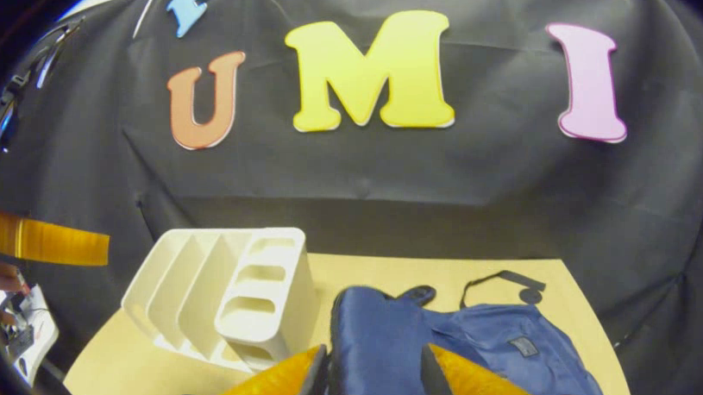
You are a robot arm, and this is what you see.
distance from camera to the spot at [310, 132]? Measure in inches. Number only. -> 25.8
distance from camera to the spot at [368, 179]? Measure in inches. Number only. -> 25.6
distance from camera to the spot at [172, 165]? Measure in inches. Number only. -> 29.6
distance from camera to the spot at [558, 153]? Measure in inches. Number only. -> 19.1
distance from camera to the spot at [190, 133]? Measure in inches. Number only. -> 28.2
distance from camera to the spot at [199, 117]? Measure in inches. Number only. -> 27.5
